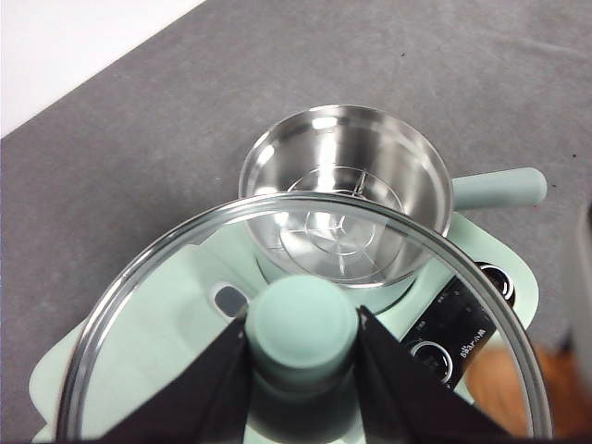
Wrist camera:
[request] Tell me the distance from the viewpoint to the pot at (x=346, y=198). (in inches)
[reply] 7.3 in
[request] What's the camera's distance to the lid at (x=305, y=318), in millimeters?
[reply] 108 mm
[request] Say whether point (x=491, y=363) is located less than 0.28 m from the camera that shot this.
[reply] yes
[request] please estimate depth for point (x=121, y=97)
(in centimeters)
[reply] 54.0 cm
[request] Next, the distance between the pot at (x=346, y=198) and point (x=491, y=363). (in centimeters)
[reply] 8.8 cm
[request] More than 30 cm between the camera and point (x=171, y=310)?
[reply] no
